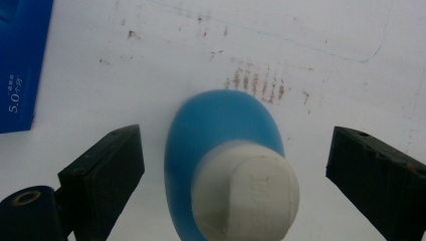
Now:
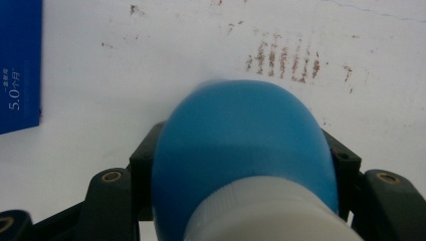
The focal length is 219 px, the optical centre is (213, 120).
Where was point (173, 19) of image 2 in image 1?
[165, 45]
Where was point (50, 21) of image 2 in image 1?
[55, 38]
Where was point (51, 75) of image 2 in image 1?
[49, 85]
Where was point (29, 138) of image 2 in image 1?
[18, 142]
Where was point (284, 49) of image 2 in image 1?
[256, 75]
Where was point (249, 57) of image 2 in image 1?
[227, 80]
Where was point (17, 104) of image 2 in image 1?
[16, 108]
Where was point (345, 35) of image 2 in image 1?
[303, 67]
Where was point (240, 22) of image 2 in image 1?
[220, 51]
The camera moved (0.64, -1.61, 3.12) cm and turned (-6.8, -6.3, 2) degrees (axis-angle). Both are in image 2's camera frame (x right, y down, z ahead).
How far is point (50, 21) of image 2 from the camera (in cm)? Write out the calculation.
In image 1: (55, 38)
Lens distortion: small
Corrected for the turn = (55, 38) rotated by (6.8, 6.3, -2) degrees = (79, 19)
Parallax in x = 79 - 50 = 29 px
Pixels from centre = 79 - 213 = -134 px
Depth = (focal length * move right - pixels from centre * move ahead) / parallax = (219 * 0.64 - (-134) * 3.12) / 29 = (140.16 - (-418.08)) / 29 = 558.24 / 29 = 19.2 cm
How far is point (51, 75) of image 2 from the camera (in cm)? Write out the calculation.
In image 1: (49, 85)
Lens distortion: small
Corrected for the turn = (49, 85) rotated by (6.8, 6.3, -2) degrees = (79, 66)
Parallax in x = 79 - 51 = 28 px
Pixels from centre = 79 - 213 = -134 px
Depth = (focal length * move right - pixels from centre * move ahead) / parallax = (219 * 0.64 - (-134) * 3.12) / 28 = (140.16 - (-418.08)) / 28 = 558.24 / 28 = 19.9 cm
